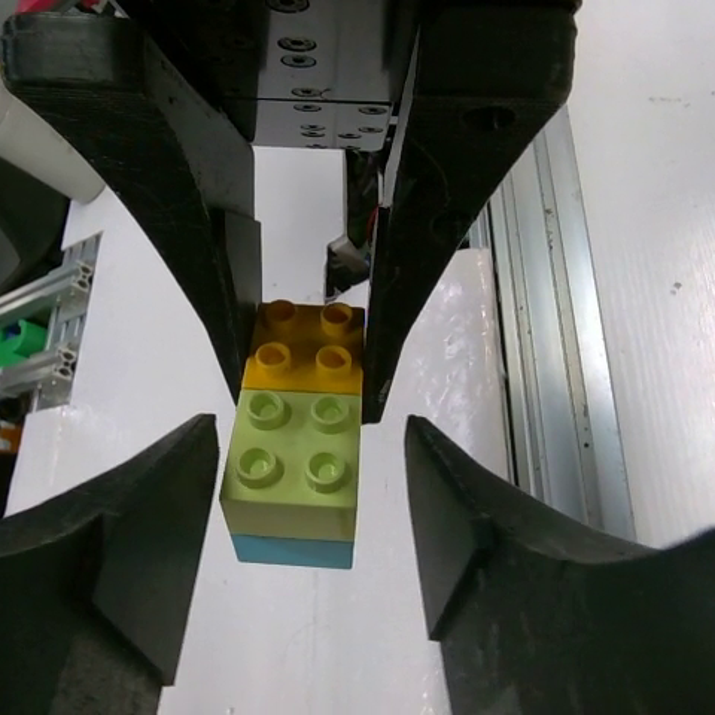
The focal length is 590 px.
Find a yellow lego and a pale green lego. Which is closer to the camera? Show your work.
Yellow lego: pixel (307, 346), depth ≈ 16.0 cm
Pale green lego: pixel (291, 483), depth ≈ 13.4 cm
Compare the depths: 13.4 < 16.0
Closer to the camera: pale green lego
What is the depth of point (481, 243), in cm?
44.4
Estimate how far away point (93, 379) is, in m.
0.675
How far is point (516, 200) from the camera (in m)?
0.446
